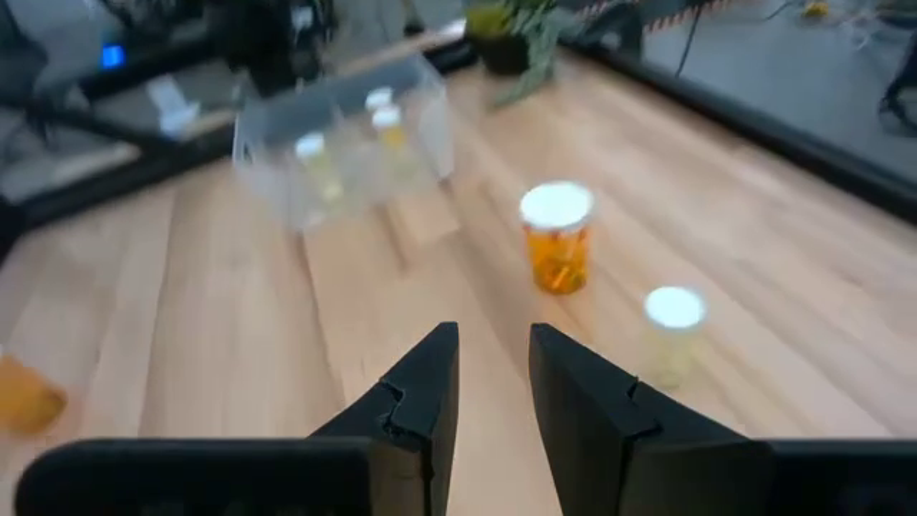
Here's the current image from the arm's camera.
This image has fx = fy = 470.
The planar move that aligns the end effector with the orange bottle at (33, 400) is 318 mm left and 156 mm down.
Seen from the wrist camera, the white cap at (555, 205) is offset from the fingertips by 52 mm right.
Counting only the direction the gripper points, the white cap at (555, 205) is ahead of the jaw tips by 193 mm.
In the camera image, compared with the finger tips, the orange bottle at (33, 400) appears lower.
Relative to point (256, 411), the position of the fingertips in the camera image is higher.
